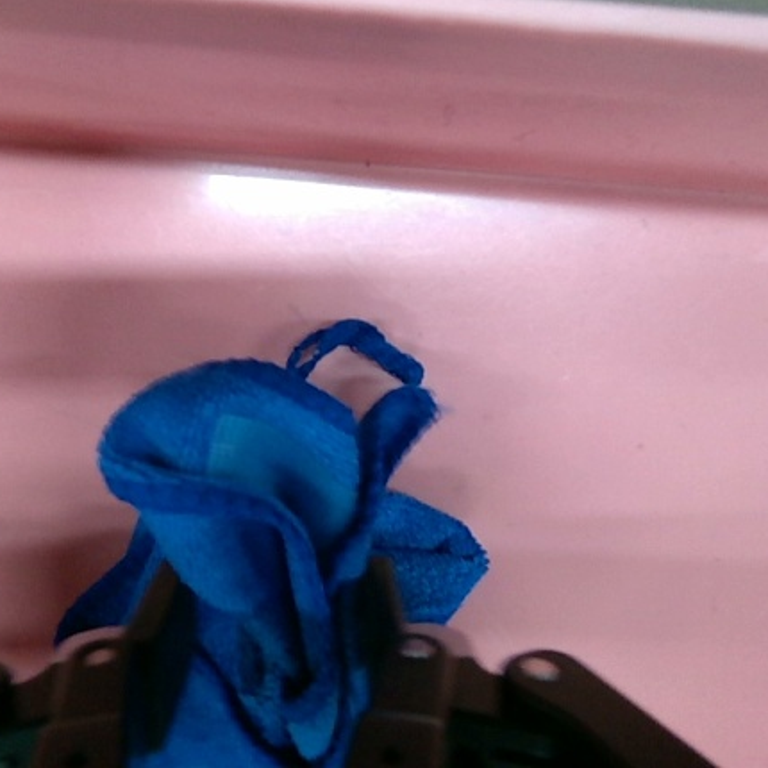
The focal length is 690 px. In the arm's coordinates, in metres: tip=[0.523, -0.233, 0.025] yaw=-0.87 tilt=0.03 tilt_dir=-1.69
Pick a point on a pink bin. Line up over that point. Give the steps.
Pink bin: at (49, 179)
Spot straight below the gripper: (275, 593)
Error right in the image ≈ -0.055 m
Error up in the image ≈ 0.099 m
Image right, in the arm's axes = (cos(yaw), sin(yaw)) = (cos(-0.87), sin(-0.87)) = (0.645, -0.764)
Image up, in the arm's axes = (-sin(yaw), cos(yaw)) = (0.764, 0.645)
Move = error right × image right + error up × image up = -0.055 × (0.645, -0.764) + 0.099 × (0.764, 0.645) = (0.040, 0.106) m
Goal = tip + move = (0.523, -0.233) + (0.040, 0.106) = (0.563, -0.127) m
Length of the move = √(0.040² + 0.106²) = 0.113 m
Lined up already (within 0.02 m)? 0.113 ≥ 0.02, so no
